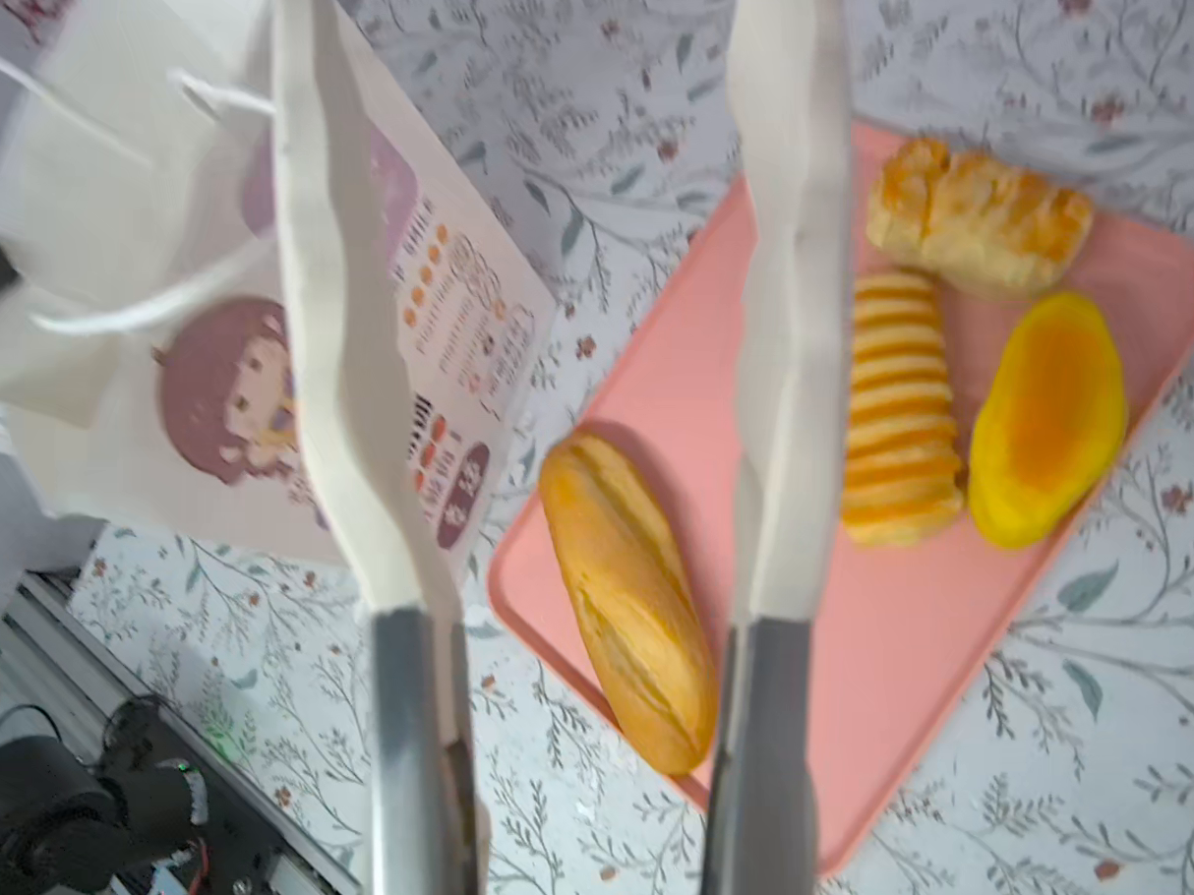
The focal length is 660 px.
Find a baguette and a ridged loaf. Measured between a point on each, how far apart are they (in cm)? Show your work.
Baguette: pixel (628, 600), depth ≈ 36.5 cm
Ridged loaf: pixel (899, 405), depth ≈ 34.7 cm
Gap in the image plane ≈ 17.2 cm
Depth gap = 36.5 - 34.7 = 1.8 cm
Distance = sqrt(gap in the image plane^2 + depth gap^2) = sqrt(17.2^2 + 1.8^2) = 17.3 cm
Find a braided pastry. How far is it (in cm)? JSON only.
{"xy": [981, 216], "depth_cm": 34.7}
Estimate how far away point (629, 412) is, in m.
0.446
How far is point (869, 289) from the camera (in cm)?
37.0
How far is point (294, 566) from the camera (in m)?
0.534
